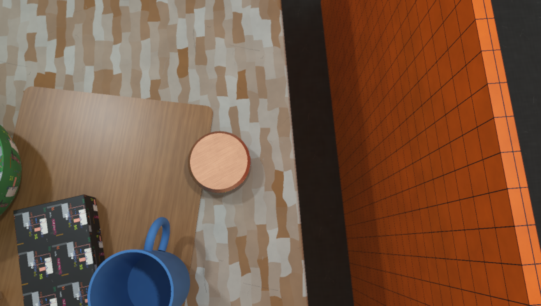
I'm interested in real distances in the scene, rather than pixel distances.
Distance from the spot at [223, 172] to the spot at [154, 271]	163 millimeters
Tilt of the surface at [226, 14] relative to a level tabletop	0°
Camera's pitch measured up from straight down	12°
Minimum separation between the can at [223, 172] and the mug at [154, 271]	61 millimeters
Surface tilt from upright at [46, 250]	90°
